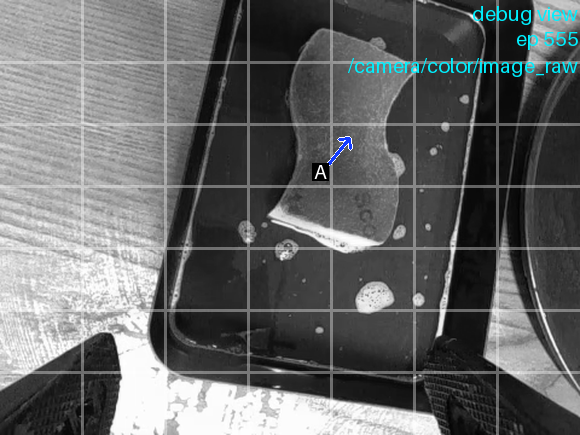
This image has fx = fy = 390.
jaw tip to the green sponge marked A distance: 16cm
